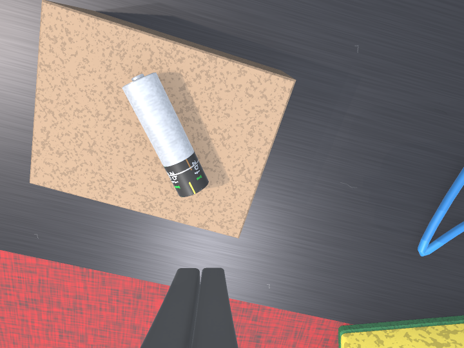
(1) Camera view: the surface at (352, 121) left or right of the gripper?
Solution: right
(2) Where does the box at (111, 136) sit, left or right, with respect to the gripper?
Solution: left
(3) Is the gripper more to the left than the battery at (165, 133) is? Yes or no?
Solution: No.
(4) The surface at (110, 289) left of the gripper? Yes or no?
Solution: Yes.
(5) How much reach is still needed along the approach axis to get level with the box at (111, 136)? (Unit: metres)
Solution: 0.055
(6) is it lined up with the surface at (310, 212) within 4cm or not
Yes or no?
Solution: No.
